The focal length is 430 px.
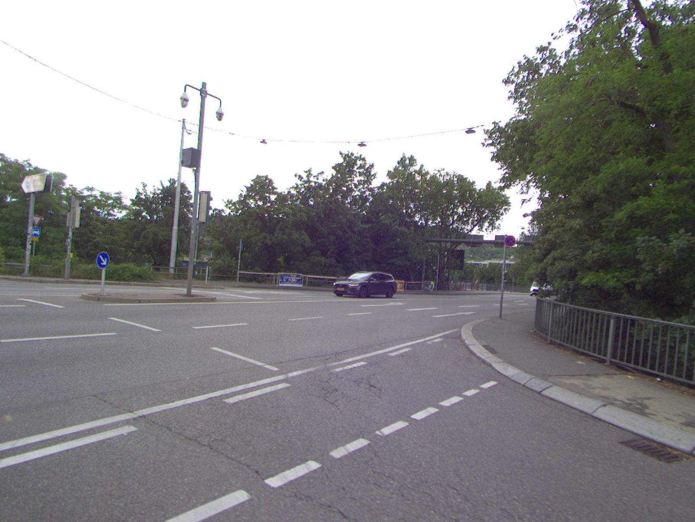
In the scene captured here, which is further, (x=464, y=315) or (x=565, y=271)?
(x=464, y=315)

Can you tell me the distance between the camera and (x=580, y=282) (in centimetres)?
908

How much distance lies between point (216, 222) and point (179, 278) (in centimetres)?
679

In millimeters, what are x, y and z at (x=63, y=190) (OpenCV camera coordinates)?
(-22545, -5374, 35300)

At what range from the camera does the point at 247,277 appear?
34.0 metres

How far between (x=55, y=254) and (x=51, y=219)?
11.1ft

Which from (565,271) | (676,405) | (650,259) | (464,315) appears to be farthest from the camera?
(464,315)

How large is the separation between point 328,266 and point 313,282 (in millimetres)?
2451

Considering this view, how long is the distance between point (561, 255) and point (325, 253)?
104 feet

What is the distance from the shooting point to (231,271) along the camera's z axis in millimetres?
33886

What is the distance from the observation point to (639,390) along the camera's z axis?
247 inches

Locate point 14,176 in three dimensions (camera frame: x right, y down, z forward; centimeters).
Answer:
(-2608, -635, 3501)

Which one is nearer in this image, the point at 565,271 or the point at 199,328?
the point at 199,328

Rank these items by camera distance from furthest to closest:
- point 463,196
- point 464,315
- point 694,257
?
point 463,196 → point 464,315 → point 694,257

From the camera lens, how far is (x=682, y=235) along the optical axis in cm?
907

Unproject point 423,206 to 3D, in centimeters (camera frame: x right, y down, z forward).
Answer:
(781, -535, 4355)

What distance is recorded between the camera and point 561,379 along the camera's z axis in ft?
21.7

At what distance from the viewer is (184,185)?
116 feet

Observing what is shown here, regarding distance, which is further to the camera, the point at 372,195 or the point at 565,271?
the point at 372,195

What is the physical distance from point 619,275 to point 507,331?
12.3 feet

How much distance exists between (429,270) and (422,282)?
9.67 ft

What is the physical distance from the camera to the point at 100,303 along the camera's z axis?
10.6 metres

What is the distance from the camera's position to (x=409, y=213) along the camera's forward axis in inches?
2061
